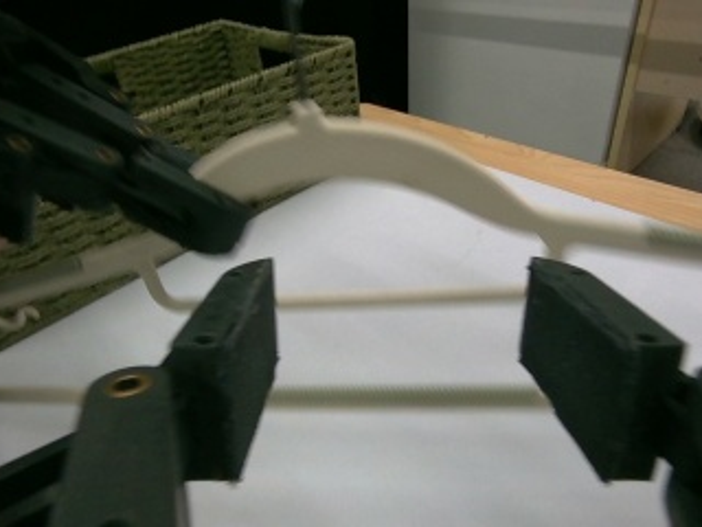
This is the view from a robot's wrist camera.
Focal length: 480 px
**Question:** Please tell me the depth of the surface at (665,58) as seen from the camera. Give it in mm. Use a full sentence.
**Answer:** The range from the camera to the surface at (665,58) is 1198 millimetres.

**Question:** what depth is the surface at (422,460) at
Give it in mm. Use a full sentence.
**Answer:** Seen from the camera, the surface at (422,460) lies at a depth of 241 millimetres.

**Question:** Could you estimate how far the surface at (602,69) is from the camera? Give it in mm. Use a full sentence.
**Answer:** Along the camera's viewing axis, the surface at (602,69) is 1291 millimetres out.

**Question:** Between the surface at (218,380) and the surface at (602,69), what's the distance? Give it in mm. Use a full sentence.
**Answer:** Going straight from the surface at (218,380) to the surface at (602,69) covers 1515 millimetres.

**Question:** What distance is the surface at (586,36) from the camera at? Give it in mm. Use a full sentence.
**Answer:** The surface at (586,36) appears at a camera distance of 1276 millimetres.

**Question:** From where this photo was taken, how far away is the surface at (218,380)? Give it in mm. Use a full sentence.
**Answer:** The surface at (218,380) lies at roughly 74 millimetres from the camera.

